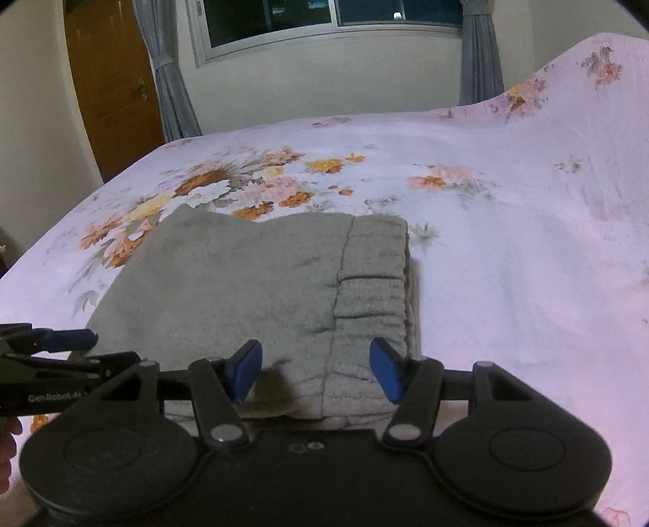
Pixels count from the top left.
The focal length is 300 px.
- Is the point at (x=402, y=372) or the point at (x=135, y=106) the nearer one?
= point at (x=402, y=372)
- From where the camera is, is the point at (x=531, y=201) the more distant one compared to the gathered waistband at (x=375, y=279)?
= yes
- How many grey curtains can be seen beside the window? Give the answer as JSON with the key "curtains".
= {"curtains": 2}
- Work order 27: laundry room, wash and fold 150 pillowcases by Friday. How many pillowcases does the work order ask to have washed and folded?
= The work order asks for 150 pillowcases.
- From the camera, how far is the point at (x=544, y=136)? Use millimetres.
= 419
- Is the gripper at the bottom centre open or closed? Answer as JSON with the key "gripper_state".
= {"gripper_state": "open"}
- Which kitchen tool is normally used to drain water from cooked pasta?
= A colander
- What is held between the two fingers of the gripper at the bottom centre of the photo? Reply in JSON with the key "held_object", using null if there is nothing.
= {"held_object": null}
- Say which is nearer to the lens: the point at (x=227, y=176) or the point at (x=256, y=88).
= point at (x=227, y=176)
